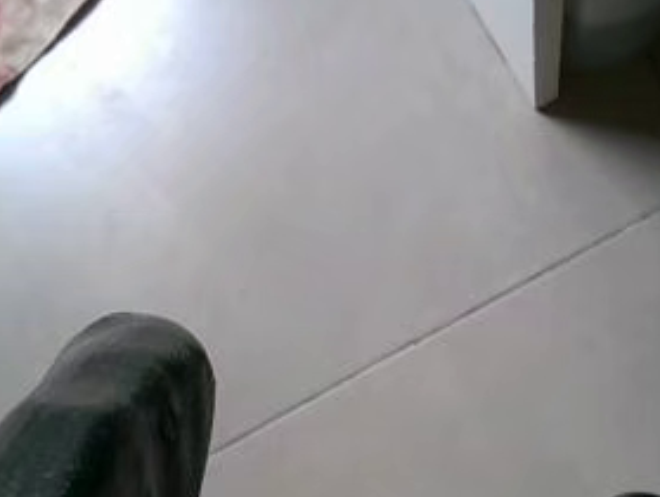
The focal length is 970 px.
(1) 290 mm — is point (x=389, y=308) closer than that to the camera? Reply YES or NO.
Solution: NO
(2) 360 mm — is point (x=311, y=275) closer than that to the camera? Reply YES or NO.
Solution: NO
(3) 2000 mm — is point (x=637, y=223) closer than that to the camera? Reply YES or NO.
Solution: YES
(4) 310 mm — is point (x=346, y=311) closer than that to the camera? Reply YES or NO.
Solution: NO
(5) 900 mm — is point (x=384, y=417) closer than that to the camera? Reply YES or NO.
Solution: YES
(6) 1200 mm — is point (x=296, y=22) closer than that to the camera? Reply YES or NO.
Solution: YES
